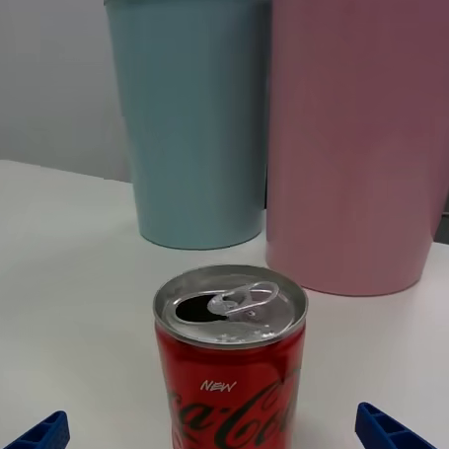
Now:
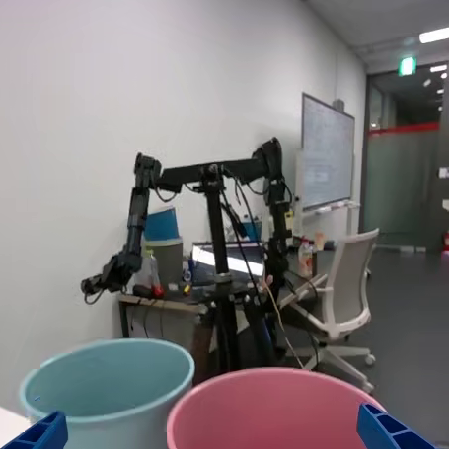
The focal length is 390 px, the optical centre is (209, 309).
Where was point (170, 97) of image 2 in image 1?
out of view
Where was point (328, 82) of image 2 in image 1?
out of view
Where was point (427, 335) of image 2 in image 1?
out of view
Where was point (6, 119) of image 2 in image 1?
out of view
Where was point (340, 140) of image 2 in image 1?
out of view
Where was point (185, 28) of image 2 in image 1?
out of view
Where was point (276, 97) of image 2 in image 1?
out of view
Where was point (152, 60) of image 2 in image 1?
out of view
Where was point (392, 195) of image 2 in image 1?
out of view
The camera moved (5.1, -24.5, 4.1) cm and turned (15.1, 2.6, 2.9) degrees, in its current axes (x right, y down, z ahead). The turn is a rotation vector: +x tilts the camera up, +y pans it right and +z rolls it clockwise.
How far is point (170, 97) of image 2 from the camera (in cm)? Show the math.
Same point in image 1: out of view, so can't triangulate
Estimated depth ≈ 212.8 cm
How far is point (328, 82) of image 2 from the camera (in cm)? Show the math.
Same point in image 1: out of view, so can't triangulate
Estimated depth ≈ 435.5 cm
